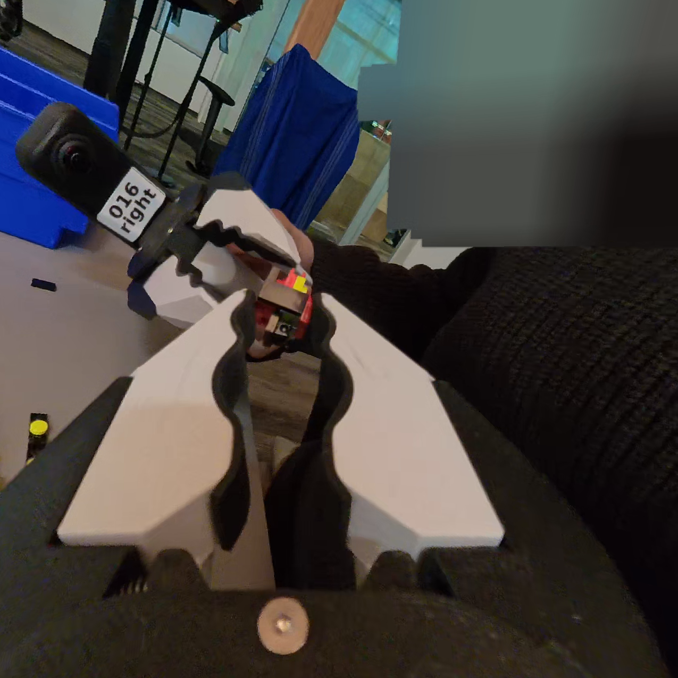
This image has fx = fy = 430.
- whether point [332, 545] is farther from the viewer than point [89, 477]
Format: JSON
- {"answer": true}
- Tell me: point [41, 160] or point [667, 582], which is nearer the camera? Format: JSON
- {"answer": "point [667, 582]"}
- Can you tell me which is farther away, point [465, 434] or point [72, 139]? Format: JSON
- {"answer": "point [72, 139]"}
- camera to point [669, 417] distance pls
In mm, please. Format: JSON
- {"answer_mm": 149}
